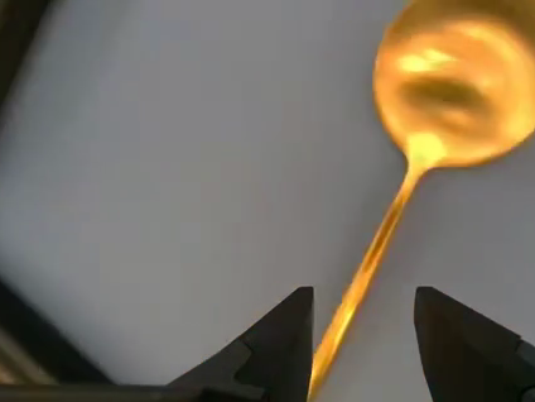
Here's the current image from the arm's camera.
**How far must the end effector move forward until its tips are level with the yellow handle? Say it as you would aloud.**
Five centimetres.

**how much distance between gripper fingers and the gold spoon
Say it as you would aloud.**
Eight centimetres.

